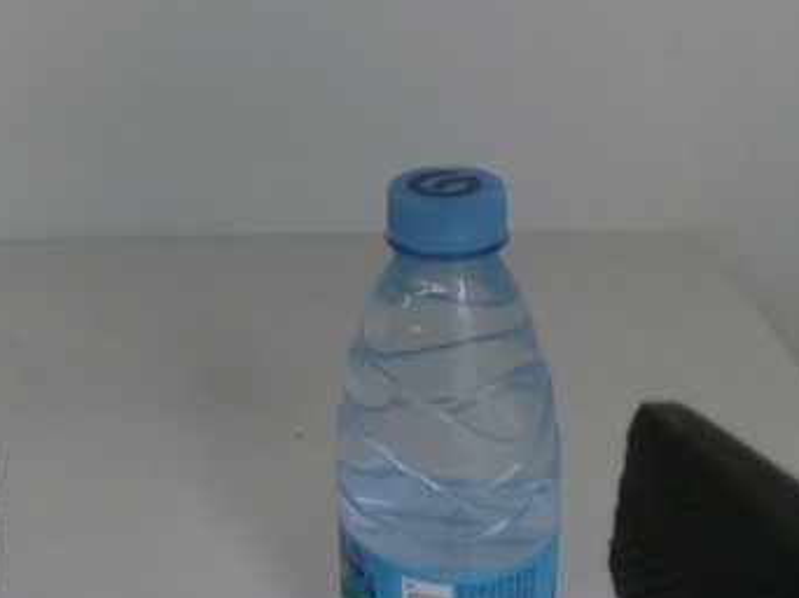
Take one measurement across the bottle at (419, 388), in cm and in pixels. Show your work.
Physical size ≈ 5.5 cm
Edges: (346, 388), (550, 388)
Size in the image = 550 − 346 = 204 px
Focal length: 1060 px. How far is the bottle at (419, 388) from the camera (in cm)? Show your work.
Depth = focal length × physical size ÷ size in the image = 1060 × 5.5 ÷ 204 = 28.6 cm
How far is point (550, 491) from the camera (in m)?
0.294
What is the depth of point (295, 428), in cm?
47.4
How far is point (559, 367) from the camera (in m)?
0.513
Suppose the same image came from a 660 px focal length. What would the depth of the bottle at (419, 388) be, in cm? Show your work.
Depth = focal length × physical size ÷ size in the image = 660 × 5.5 ÷ 204 = 17.8 cm
